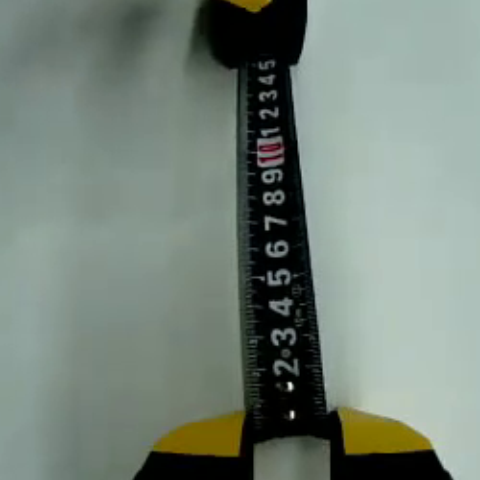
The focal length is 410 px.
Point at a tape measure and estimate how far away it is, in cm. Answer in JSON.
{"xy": [285, 390], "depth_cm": 11.2}
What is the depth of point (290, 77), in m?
0.181
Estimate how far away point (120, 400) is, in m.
0.126
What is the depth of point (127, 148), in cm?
16.8
